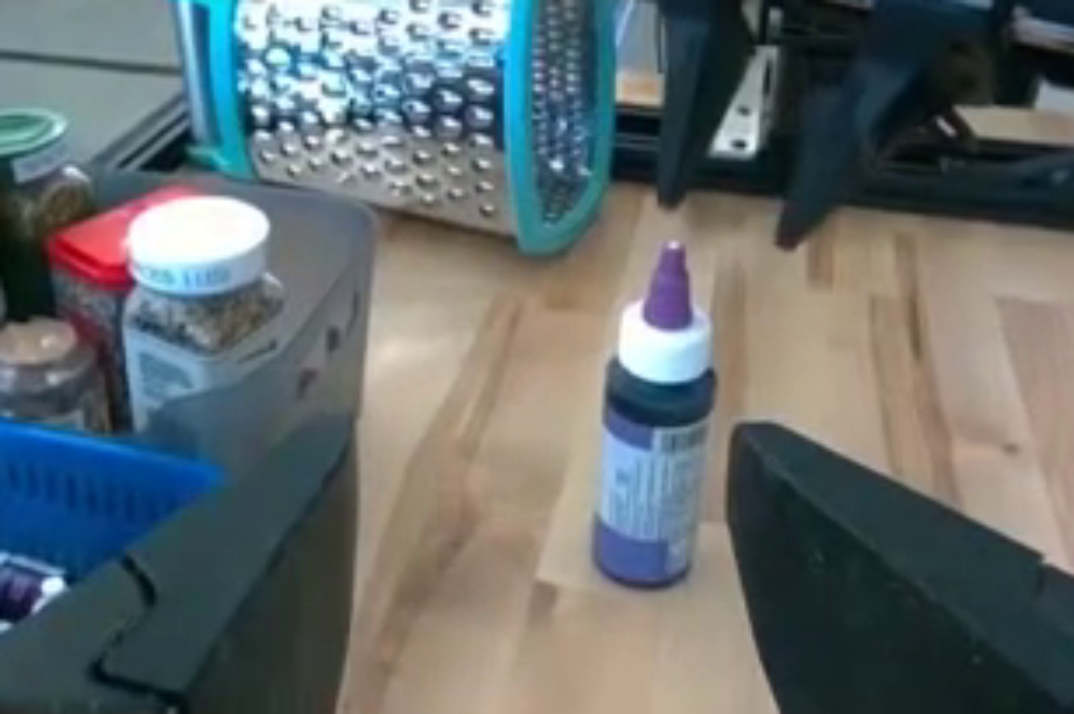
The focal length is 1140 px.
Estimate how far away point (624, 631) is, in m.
0.36
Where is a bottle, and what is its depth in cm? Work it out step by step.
Pixel: (648, 460)
Opposite edges: (604, 411), (709, 418)
Span in the image = √((709 - 604)² + (418 - 411)²) = 105 px
Physical span ≈ 3.2 cm
Distance = focal length × physical span / span in the image = 1140 × 3.2 / 105 = 34.7 cm
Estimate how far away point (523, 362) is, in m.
0.50
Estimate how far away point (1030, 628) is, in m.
0.07
